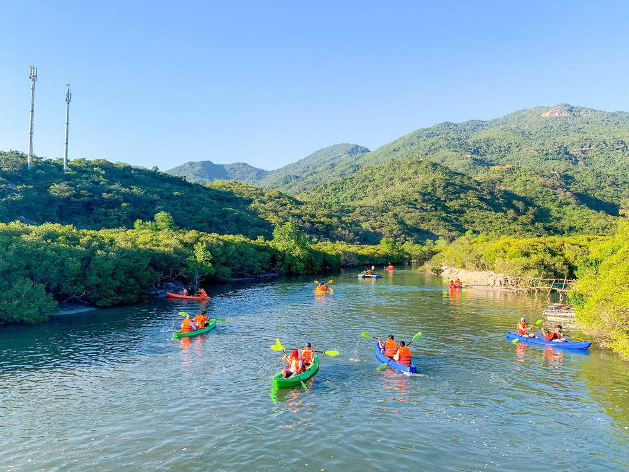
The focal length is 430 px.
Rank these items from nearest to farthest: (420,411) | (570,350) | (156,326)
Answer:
(420,411), (570,350), (156,326)

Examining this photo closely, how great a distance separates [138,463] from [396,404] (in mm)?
11428

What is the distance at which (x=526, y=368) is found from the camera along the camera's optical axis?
85.8 feet

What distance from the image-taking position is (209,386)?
74.2 feet

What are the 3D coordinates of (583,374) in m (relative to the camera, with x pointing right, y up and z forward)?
(15.68, -8.09, 24.91)

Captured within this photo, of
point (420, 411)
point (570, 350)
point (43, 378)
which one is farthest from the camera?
point (570, 350)

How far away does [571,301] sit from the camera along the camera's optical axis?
1631 inches

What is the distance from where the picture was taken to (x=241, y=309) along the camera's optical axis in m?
47.4

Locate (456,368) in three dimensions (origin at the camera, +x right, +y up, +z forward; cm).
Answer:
(865, -804, 2595)

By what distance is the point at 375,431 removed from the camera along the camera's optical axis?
57.7 feet

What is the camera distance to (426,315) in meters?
44.1

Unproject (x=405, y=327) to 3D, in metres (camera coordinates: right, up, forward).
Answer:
(8.22, -8.20, 38.38)

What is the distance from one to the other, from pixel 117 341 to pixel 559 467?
95.6ft

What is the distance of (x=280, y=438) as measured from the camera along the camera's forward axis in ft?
55.5

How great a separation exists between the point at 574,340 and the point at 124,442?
30914mm

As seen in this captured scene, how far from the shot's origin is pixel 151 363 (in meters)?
26.7

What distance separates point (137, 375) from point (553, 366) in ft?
82.6

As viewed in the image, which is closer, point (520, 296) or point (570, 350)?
point (570, 350)

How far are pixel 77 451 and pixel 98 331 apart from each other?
865 inches

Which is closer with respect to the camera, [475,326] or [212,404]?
[212,404]

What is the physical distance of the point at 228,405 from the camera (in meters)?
20.1

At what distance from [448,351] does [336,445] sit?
15910mm
